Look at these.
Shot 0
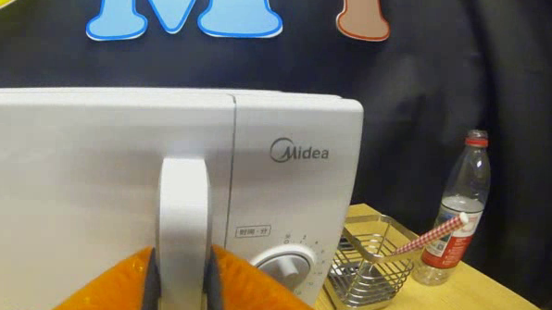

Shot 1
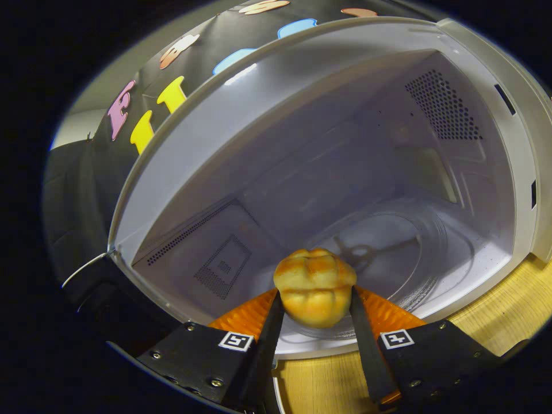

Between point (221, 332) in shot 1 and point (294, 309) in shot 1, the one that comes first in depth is point (221, 332) in shot 1.
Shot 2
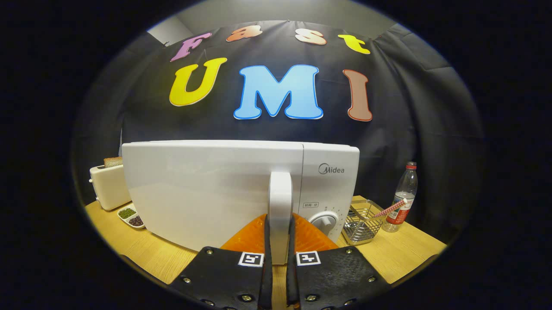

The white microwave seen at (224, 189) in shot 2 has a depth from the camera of 142 mm.
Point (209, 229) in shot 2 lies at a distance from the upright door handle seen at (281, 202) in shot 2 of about 117 mm.
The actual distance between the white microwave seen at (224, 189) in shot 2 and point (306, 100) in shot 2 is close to 497 mm.
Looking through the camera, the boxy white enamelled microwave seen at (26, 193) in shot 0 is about 108 mm away.
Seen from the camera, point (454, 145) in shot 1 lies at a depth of 87 mm.
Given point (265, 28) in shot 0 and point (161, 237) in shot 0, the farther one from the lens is point (265, 28) in shot 0.
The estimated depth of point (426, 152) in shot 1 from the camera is 133 mm.
